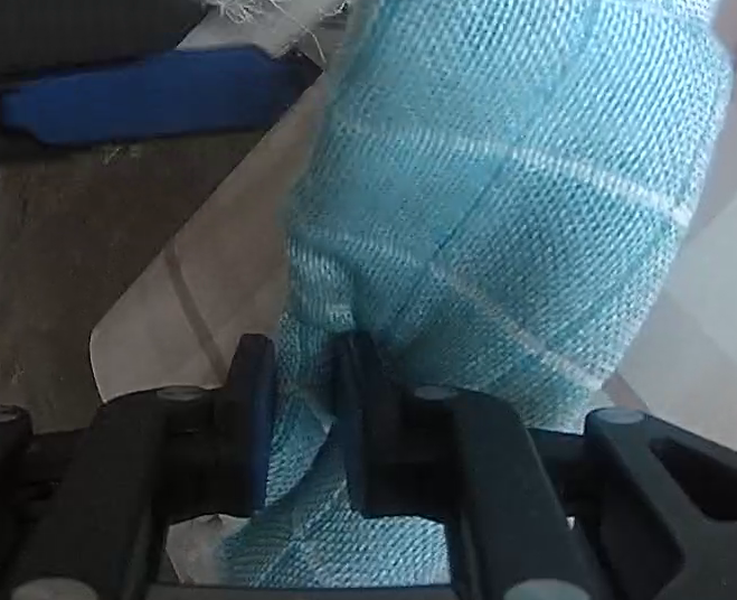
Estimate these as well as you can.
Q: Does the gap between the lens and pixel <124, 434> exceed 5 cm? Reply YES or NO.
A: YES.
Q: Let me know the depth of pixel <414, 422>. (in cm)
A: 10.1 cm.
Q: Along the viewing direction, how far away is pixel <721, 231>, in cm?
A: 15.1 cm.
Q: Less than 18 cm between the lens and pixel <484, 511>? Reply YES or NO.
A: YES.
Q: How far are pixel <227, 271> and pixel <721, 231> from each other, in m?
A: 0.138 m.
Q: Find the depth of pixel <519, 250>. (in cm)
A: 12.5 cm.
